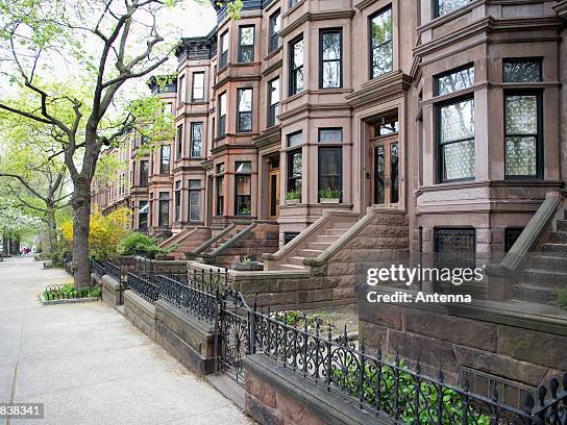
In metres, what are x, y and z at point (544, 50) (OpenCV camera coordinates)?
(5.19, -3.22, 8.32)

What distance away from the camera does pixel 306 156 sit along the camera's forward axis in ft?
47.1

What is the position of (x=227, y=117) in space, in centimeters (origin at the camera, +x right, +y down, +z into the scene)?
(-264, -453, 2038)

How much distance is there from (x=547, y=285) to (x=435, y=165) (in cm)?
442

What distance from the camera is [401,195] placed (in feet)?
40.3

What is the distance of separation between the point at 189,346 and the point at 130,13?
40.4 ft

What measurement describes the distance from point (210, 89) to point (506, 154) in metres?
21.0

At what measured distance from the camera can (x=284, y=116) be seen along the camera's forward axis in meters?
15.6

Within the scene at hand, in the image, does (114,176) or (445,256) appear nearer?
(445,256)

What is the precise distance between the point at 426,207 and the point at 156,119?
587 inches

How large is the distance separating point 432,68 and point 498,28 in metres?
1.58

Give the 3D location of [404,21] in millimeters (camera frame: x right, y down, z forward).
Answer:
(3550, -5585, 12361)

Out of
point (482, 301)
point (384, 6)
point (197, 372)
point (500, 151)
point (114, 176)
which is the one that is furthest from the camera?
point (114, 176)

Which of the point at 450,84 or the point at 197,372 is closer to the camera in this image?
the point at 197,372

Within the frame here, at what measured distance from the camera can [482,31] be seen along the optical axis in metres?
8.57

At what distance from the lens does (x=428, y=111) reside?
9.80m

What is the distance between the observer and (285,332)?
15.2 feet

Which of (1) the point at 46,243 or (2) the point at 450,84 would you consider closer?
(2) the point at 450,84

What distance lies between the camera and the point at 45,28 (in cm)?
1414

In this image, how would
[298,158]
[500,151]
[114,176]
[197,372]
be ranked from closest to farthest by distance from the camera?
1. [197,372]
2. [500,151]
3. [298,158]
4. [114,176]

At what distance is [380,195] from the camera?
44.8 ft

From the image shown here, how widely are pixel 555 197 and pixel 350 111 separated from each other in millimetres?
8084

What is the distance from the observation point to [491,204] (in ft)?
27.0
